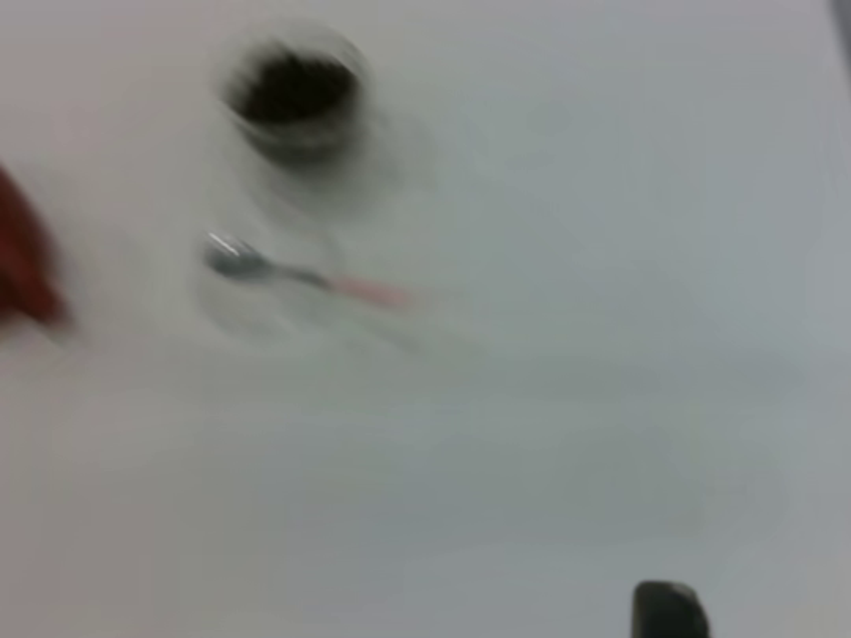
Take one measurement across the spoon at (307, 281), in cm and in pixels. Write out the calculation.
True span ~ 12.2 cm
Edges: (204, 249), (394, 308)
Span in the image = sqrt((394 - 204)**2 + (308 - 249)**2) = 199 px
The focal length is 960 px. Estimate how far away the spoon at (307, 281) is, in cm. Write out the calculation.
Depth = focal length * true span / span in the image = 960 * 12.2 / 199 = 58.9 cm
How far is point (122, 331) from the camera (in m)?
0.553
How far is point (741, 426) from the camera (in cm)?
52.3
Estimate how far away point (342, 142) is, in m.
0.578
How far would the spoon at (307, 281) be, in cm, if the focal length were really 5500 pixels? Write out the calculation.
Depth = focal length * true span / span in the image = 5500 * 12.2 / 199 = 337.2 cm
